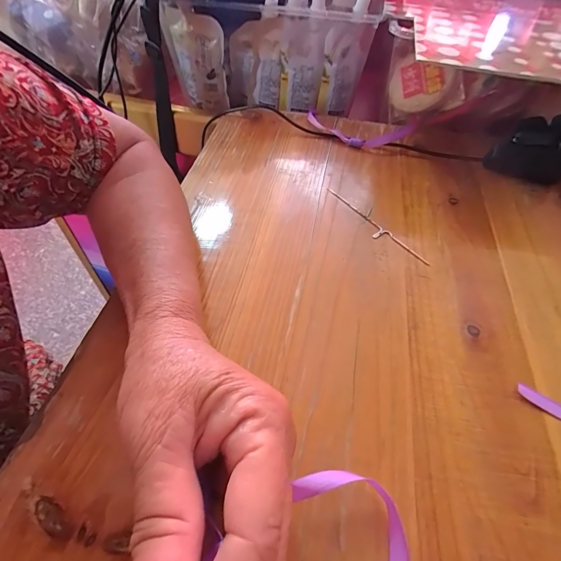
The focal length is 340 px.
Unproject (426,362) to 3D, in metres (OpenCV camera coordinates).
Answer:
(0.098, 0.055, 0.229)

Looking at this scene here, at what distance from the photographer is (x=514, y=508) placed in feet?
0.589

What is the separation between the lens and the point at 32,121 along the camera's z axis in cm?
20.6

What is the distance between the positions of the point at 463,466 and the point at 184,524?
15.9 cm

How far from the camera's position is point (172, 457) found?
119 millimetres

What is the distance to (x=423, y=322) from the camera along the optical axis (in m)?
0.251

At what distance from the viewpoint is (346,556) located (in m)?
0.165

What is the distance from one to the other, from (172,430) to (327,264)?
0.187 m

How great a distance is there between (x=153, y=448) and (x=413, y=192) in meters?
0.328

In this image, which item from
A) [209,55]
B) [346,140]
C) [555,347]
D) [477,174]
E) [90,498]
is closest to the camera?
[90,498]

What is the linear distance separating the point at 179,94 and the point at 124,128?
30.2 cm

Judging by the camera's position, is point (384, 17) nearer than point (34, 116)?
No

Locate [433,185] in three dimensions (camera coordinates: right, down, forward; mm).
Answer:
(159, -98, 355)

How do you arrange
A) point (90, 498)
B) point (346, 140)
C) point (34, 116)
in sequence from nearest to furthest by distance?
point (90, 498), point (34, 116), point (346, 140)

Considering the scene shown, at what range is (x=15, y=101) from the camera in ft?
0.647

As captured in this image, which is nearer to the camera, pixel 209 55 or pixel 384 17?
pixel 384 17

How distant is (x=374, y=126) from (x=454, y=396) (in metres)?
0.337

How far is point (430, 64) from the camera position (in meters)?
0.413

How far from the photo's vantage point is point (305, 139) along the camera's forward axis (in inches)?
15.90

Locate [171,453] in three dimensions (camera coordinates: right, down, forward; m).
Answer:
(-0.038, 0.060, 0.119)

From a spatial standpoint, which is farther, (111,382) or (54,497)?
(111,382)

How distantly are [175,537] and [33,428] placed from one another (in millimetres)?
150

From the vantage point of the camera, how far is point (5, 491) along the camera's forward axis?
181 mm
